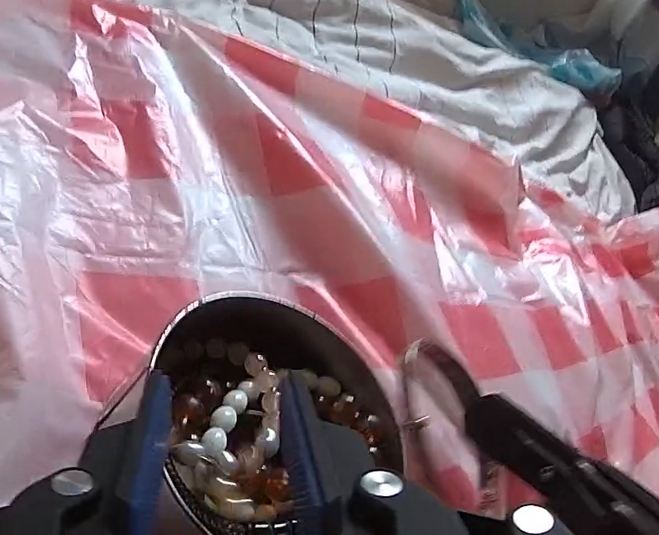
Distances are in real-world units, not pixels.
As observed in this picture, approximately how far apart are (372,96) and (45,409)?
0.33 meters

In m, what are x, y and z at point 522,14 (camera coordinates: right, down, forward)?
(0.527, -0.629, 1.130)

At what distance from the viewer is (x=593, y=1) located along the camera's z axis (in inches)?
44.17

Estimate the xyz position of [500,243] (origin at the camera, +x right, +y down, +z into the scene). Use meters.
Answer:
(0.157, -0.020, 0.446)

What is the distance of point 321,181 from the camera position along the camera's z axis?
28.4 centimetres

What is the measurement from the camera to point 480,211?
452 millimetres

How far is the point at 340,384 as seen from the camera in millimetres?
189

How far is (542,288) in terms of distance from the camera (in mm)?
424

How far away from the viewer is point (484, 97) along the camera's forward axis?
67.9 cm

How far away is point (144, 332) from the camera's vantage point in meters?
0.19

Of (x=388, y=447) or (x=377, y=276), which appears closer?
(x=388, y=447)

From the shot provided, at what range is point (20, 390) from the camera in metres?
0.14

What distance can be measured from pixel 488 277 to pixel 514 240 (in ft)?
0.36

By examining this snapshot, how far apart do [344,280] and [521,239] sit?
284mm

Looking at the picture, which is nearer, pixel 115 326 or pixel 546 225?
pixel 115 326

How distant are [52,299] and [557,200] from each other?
620 mm

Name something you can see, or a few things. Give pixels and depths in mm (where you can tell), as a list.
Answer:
- round metal tin [339, 357]: 190 mm
- bangle [438, 362]

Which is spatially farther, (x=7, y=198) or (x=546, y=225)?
(x=546, y=225)
